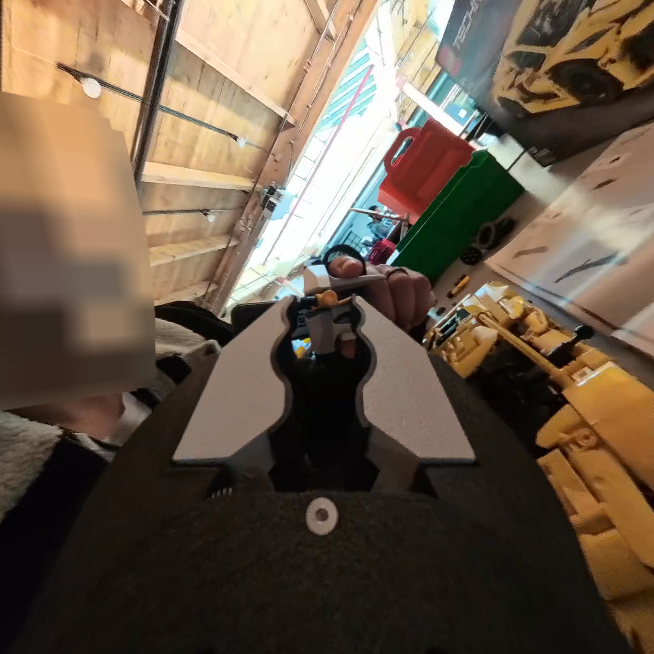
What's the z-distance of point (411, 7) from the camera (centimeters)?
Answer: It's about 457.1 cm away.
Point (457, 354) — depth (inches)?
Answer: 7.7 in from the camera.
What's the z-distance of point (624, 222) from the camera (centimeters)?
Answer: 22.2 cm, roughly.
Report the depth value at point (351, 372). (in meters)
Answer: I'd estimate 0.422 m.
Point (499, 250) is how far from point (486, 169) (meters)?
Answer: About 0.198 m.
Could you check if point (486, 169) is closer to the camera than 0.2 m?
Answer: nope
